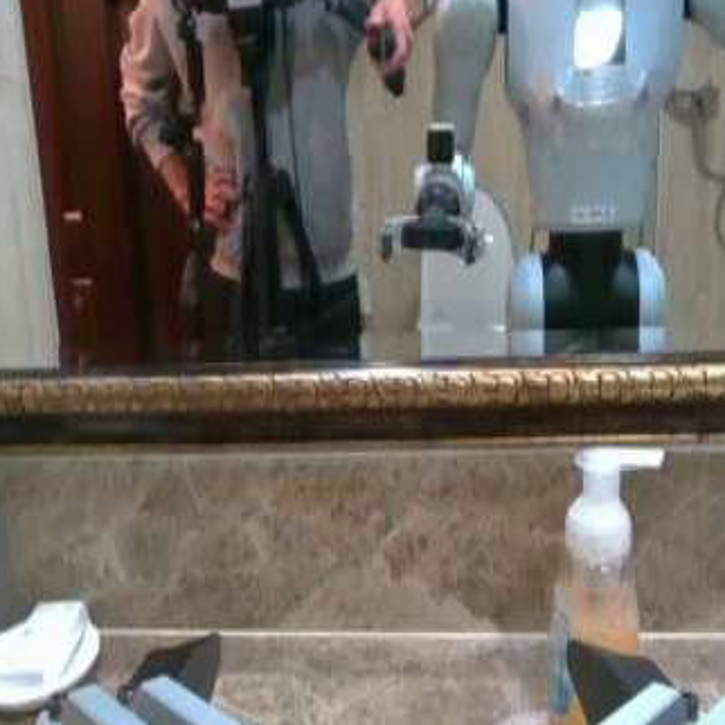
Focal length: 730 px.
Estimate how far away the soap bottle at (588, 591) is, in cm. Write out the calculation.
True size ≈ 4.3 cm
Opposite edges: (557, 587), (635, 597)
Apparent size = √((635 - 557)² + (597 - 587)²) = 79 px
Distance from the camera = focal length · true size / apparent size = 730 · 4.3 / 79 = 39.7 cm
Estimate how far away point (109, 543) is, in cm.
53.9
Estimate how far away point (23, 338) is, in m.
0.990
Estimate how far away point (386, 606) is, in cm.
52.5
